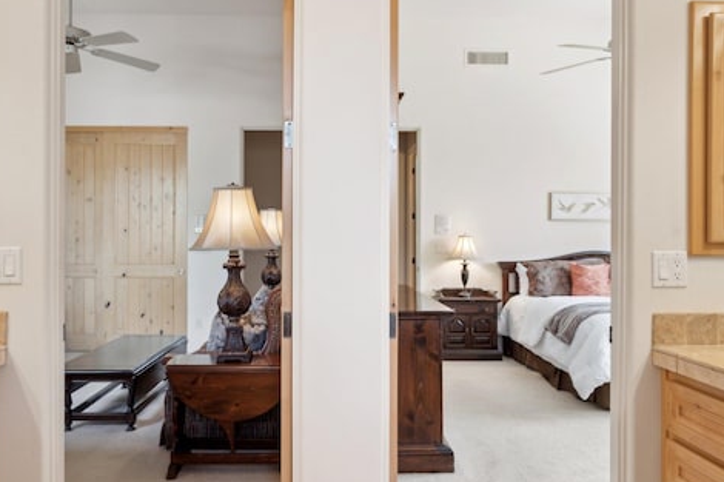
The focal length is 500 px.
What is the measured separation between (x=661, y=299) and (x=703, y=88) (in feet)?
2.15

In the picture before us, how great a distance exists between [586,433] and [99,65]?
17.4 ft

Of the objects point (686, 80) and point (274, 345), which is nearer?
point (686, 80)

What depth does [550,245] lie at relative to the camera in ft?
19.0

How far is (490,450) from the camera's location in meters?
3.01

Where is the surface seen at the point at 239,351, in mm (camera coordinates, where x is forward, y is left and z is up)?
(2493, 625, -562)

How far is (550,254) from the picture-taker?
19.0ft

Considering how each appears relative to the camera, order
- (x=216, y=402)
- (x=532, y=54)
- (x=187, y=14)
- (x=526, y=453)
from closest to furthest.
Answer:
1. (x=216, y=402)
2. (x=526, y=453)
3. (x=187, y=14)
4. (x=532, y=54)

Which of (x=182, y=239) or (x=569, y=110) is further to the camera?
(x=569, y=110)

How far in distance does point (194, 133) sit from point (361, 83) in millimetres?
3813

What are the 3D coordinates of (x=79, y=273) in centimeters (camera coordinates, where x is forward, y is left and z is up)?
(488, 287, -33)

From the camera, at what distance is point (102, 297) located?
4904 mm

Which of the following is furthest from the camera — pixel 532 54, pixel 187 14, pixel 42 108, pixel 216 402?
pixel 532 54

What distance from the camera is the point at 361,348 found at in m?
1.55

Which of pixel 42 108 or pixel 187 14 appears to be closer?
pixel 42 108

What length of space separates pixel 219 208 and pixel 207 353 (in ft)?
2.59

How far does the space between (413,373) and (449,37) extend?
432 cm

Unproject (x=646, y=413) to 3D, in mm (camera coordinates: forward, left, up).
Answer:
(1591, -865, -528)

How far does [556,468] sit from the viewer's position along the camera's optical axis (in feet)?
9.20

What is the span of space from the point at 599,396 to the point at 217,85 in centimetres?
437

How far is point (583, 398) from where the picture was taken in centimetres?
373

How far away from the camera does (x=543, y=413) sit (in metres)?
3.70

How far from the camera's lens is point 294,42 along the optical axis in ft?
5.07
